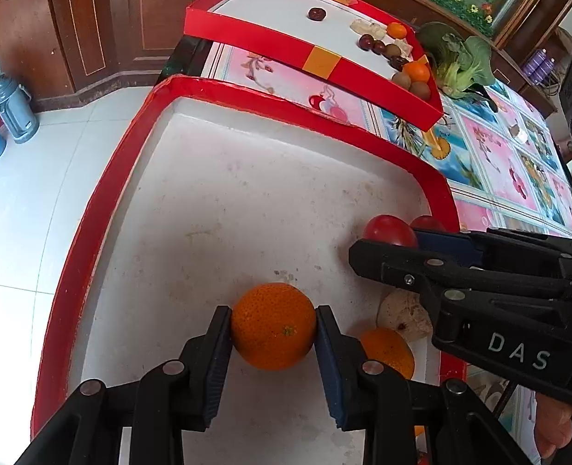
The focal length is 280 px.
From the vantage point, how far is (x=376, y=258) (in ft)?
0.406

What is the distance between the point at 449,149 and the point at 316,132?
17.7 cm

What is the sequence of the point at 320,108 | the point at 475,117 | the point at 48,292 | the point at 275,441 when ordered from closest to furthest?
the point at 275,441 < the point at 320,108 < the point at 475,117 < the point at 48,292

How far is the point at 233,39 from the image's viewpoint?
209 millimetres

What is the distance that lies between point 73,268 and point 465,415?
14.0cm

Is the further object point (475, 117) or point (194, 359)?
point (475, 117)

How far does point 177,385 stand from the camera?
6.8 cm

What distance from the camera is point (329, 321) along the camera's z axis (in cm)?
10.5

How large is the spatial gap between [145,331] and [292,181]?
11.7cm

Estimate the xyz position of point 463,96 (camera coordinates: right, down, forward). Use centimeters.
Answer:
(26.0, -19.9, 32.0)

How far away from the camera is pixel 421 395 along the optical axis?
0.068m

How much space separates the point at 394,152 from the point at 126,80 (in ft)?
4.675

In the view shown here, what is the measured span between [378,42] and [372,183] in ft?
0.741

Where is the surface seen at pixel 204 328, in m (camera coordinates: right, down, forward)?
(-0.037, 0.044, 0.122)

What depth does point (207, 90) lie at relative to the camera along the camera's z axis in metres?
0.148

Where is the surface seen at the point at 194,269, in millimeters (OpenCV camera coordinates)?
(-44, 18, 131)

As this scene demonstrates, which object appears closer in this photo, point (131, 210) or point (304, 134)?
point (131, 210)

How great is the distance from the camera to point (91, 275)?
100 mm

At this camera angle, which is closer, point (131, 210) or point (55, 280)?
point (131, 210)

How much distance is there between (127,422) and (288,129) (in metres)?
0.171

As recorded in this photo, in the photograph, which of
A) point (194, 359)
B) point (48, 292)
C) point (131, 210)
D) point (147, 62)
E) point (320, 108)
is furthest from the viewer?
point (147, 62)

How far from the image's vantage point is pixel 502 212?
9.64 inches

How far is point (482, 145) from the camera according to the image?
291mm
